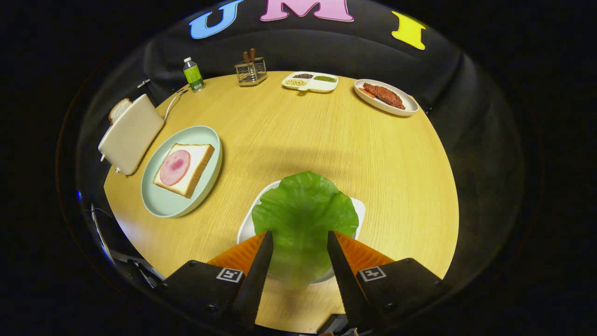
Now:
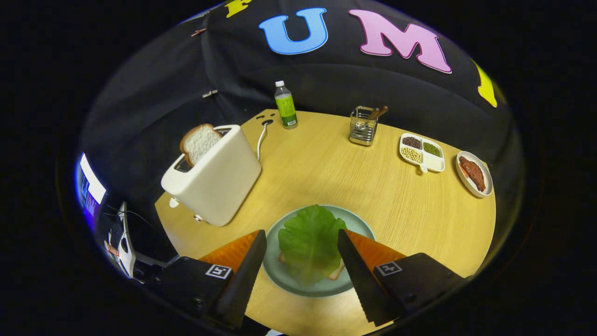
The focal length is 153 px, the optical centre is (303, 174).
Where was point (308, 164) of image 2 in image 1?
[198, 112]
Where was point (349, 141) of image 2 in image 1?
[239, 86]
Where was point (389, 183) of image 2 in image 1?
[261, 108]
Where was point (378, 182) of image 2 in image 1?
[250, 109]
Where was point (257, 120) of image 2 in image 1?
[177, 93]
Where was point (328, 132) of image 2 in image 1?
[225, 86]
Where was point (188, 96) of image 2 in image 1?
[131, 91]
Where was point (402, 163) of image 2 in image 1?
[284, 90]
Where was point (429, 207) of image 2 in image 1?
[306, 120]
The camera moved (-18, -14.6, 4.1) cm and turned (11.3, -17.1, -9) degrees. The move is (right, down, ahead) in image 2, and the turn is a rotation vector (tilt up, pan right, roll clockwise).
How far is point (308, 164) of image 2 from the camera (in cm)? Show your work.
In image 1: (198, 112)
Lens distortion: too large to triangulate
Estimated depth ≈ 42.5 cm
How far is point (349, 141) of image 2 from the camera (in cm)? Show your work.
In image 1: (239, 86)
Lens distortion: too large to triangulate
Estimated depth ≈ 47.2 cm
